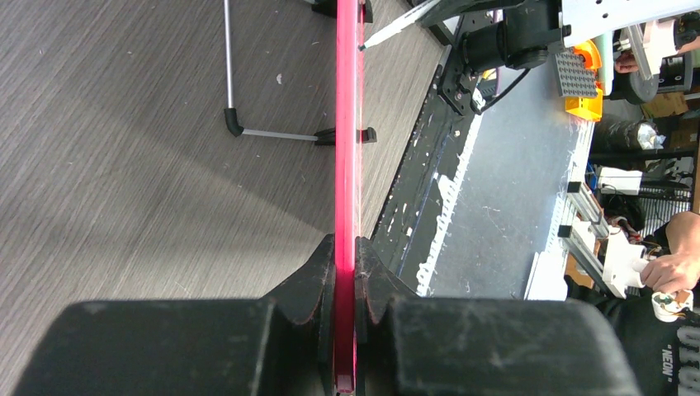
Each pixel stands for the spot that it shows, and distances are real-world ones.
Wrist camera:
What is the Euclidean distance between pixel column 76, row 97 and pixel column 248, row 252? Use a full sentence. Taking depth into account, pixel column 76, row 97 and pixel column 248, row 252 are 7.2 in apart.
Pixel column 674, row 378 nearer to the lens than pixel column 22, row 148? No.
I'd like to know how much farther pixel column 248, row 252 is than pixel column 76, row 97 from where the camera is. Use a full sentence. With pixel column 76, row 97 set to zero depth, pixel column 248, row 252 sits at 3.3 in.
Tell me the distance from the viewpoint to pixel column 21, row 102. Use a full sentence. Pixel column 21, row 102 has a depth from the camera of 9.4 in.
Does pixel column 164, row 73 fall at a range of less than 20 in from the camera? Yes.
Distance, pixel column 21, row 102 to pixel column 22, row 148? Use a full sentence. The estimated distance from pixel column 22, row 148 to pixel column 21, row 102 is 1.2 in.
